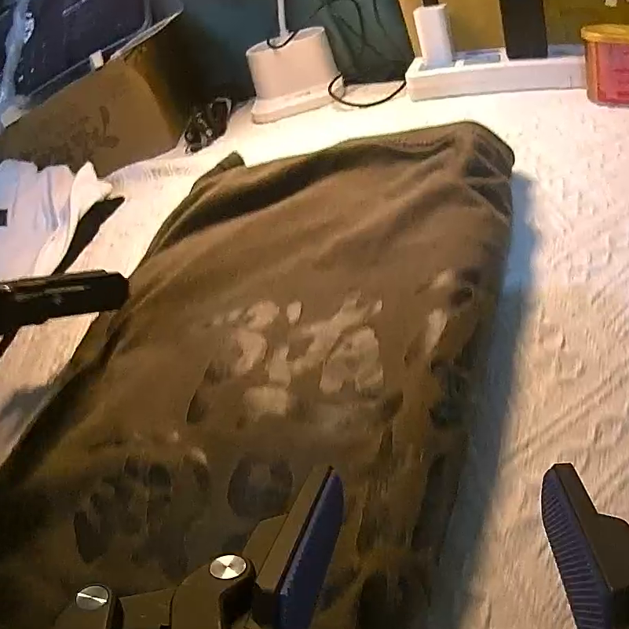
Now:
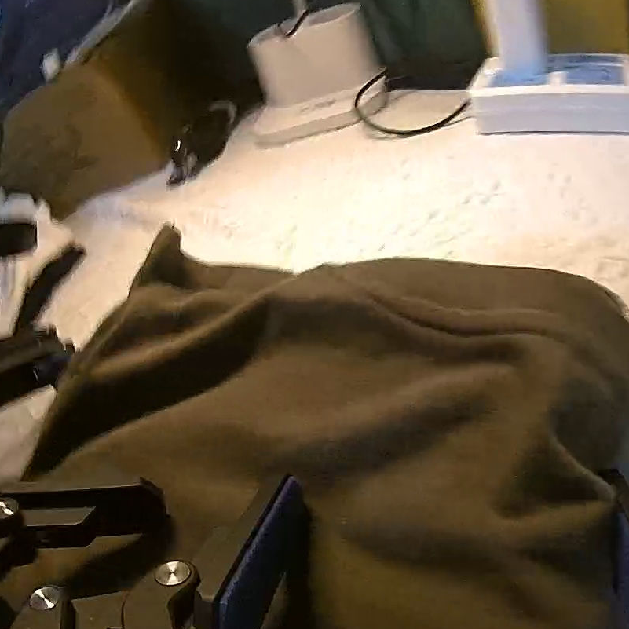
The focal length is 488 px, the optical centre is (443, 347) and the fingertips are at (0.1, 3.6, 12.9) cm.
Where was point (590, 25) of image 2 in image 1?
[478, 32]
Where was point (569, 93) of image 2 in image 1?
[468, 71]
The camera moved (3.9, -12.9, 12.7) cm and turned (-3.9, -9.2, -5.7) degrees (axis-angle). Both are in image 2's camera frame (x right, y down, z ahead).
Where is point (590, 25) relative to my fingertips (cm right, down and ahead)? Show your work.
In image 1: (478, 32)
Lens distortion: too large to triangulate
Depth ≈ 23.4 cm
Right of the camera ≈ 8.7 cm
Down from the camera ≈ -19.1 cm
From the fingertips = (right, down, depth) - fingertips = (8.7, -19.1, 23.4) - (0.1, 3.6, 12.9) = (8.6, -22.7, 10.5) cm
Would closing now pinch that exact spot? no
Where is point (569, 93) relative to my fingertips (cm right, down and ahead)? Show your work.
In image 1: (468, 71)
Lens distortion: too large to triangulate
Depth ≈ 22.1 cm
Right of the camera ≈ 6.5 cm
Down from the camera ≈ -13.1 cm
From the fingertips = (right, down, depth) - fingertips = (6.5, -13.1, 22.1) - (0.1, 3.6, 12.9) = (6.4, -16.7, 9.2) cm
Would closing now pinch that exact spot? no
